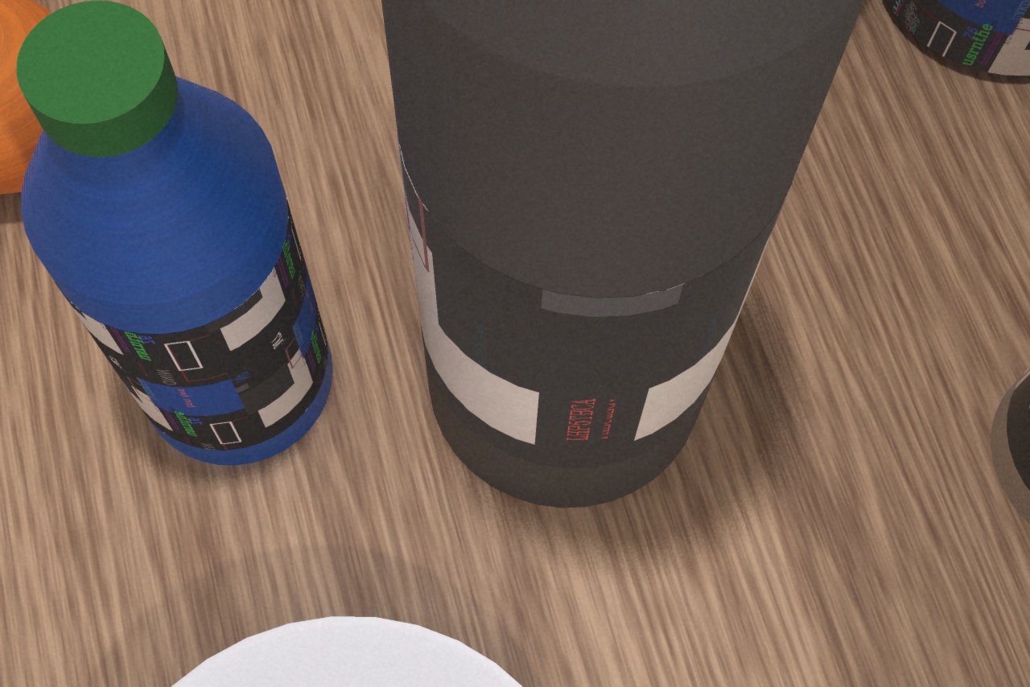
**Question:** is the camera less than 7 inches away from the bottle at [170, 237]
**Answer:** nope

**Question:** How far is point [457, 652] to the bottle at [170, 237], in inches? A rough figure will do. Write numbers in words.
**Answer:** six inches

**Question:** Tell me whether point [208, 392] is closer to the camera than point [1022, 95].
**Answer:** yep

